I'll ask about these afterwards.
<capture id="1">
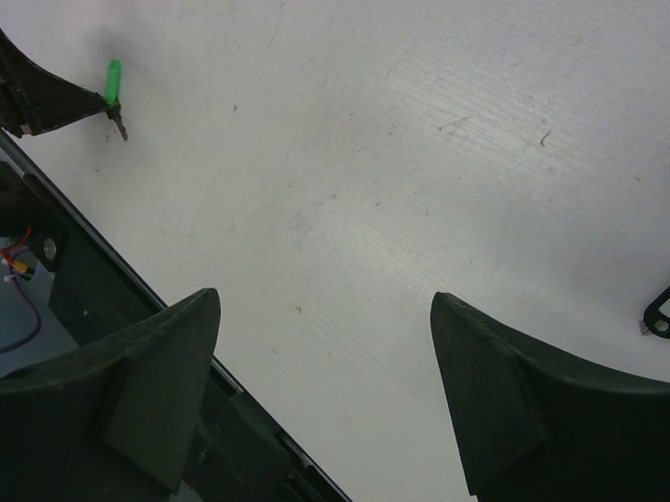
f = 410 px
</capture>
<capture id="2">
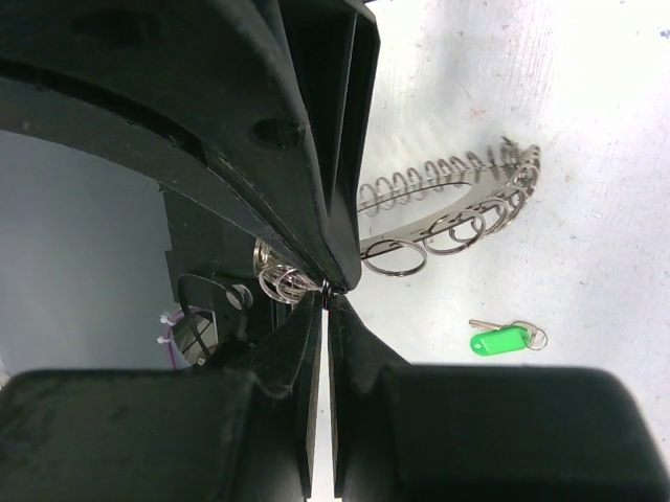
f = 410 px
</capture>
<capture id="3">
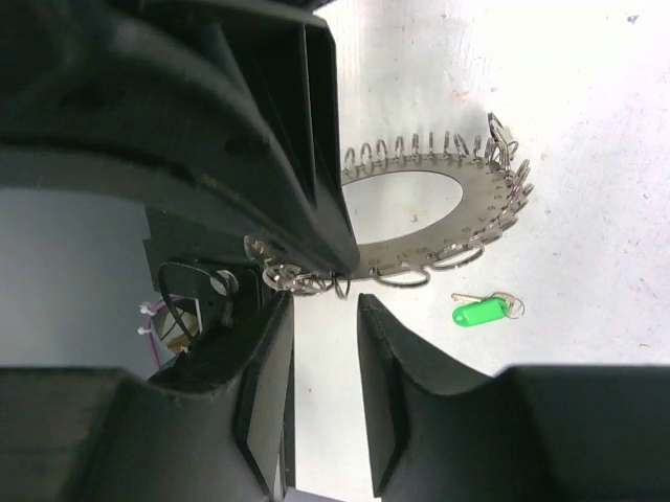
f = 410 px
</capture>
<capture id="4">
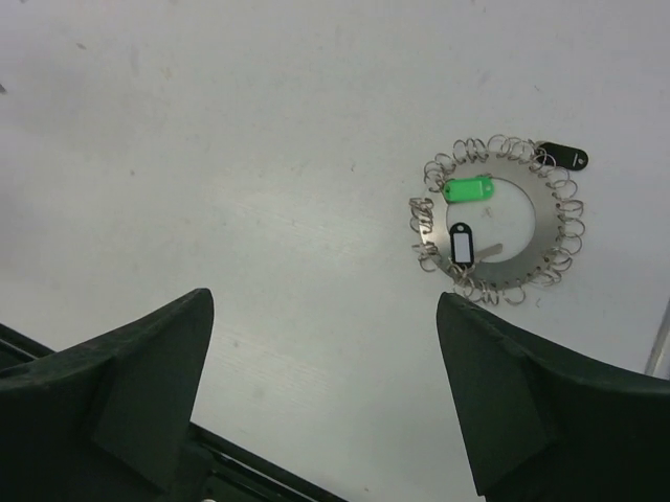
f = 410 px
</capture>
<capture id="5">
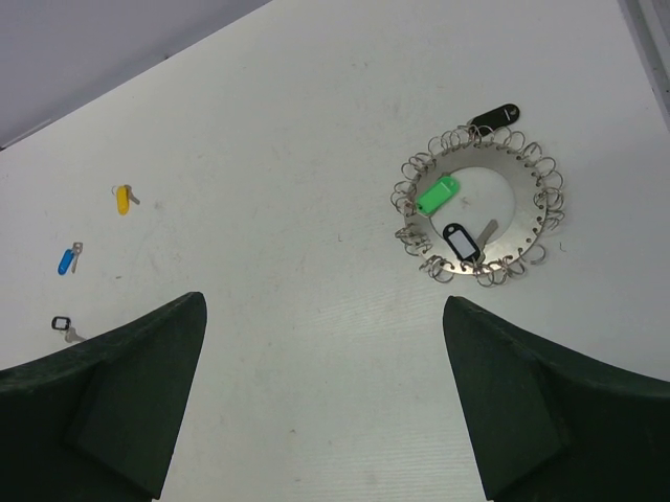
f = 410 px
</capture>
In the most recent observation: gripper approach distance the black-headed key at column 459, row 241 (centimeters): 19.5
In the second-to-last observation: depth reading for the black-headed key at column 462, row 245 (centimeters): 40.9
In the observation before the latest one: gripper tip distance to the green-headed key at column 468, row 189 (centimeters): 30.8
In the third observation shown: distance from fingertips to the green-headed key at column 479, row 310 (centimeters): 25.4
